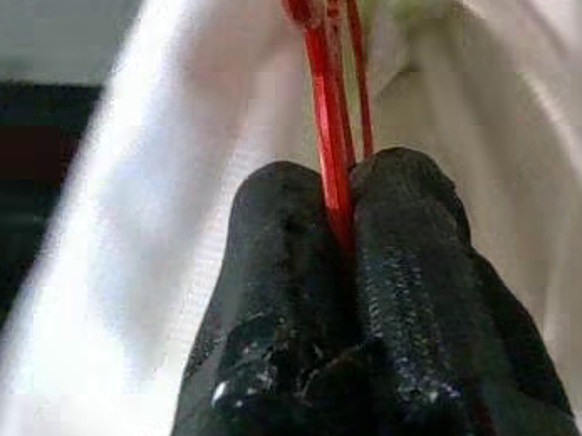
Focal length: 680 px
The camera sees the spot at pixel (358, 180) at a depth of 8.8 cm.
The actual distance between the spot at pixel (452, 223) and the spot at pixel (232, 354) is close to 3.0 cm.
The distance from the camera to the spot at pixel (235, 394) is 5.8 cm.
The estimated depth of the spot at pixel (452, 223) from the camera is 7.6 cm.
